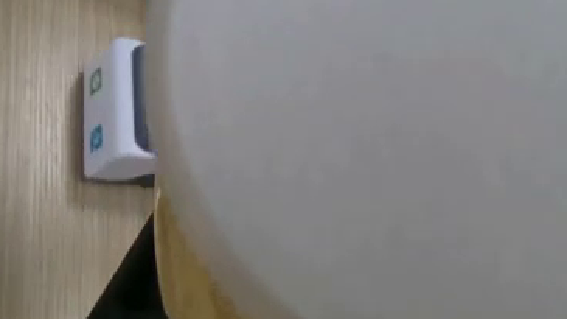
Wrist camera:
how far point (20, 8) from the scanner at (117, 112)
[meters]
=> 0.121 m
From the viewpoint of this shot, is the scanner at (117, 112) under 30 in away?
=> yes
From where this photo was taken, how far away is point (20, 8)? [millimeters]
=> 384 mm
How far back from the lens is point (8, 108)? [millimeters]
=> 353 mm
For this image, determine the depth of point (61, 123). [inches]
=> 14.7 in
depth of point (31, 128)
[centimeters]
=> 35.9 cm
